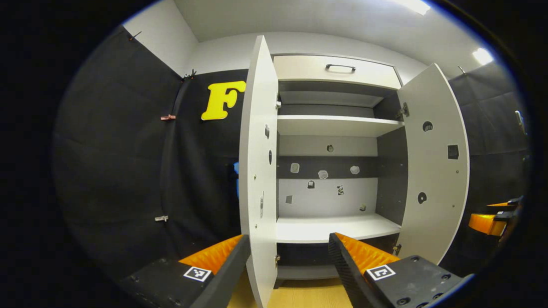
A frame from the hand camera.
Between the dark handle @ x=339, y=68 and the spot at pixel x=290, y=103, the distance is 32.7 cm.
The estimated depth of the dark handle @ x=339, y=68 from the camera is 48.6 cm.
Between the spot at pixel x=242, y=125 and the spot at pixel x=254, y=96, the distance is 6.2 cm.
The actual distance between the white shoe cabinet @ x=334, y=126 and the spot at pixel x=348, y=84 is close to 19.6 cm.
